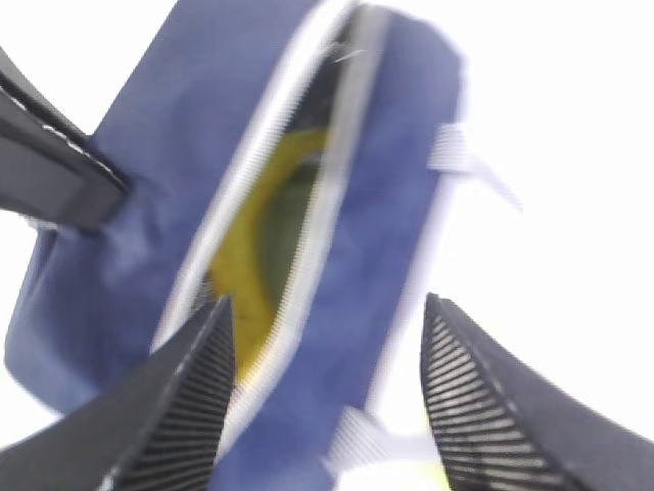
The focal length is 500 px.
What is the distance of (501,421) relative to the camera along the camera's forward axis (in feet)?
0.241

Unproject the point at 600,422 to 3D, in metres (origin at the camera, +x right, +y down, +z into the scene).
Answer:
(0.038, 0.028, 0.071)

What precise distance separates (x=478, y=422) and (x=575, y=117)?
310 millimetres

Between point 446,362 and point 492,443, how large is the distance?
24 mm

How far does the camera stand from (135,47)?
40.9 centimetres

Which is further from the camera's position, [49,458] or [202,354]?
[202,354]

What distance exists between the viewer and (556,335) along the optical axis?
1.015ft

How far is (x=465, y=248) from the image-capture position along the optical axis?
330 mm

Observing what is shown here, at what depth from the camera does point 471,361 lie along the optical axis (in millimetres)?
89

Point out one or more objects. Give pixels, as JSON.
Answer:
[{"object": "banana", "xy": [251, 240]}]

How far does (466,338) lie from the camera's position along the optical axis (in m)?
0.096

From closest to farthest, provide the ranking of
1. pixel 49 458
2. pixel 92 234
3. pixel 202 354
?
pixel 49 458 < pixel 202 354 < pixel 92 234

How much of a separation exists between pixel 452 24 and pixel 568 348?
0.236m

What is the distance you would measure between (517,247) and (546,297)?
3.5cm

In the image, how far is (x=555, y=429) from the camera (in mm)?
69

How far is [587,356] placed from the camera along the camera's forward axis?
30.4 centimetres

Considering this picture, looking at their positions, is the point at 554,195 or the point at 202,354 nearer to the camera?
the point at 202,354

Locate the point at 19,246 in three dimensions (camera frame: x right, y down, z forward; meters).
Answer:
(-0.237, 0.015, 0.387)
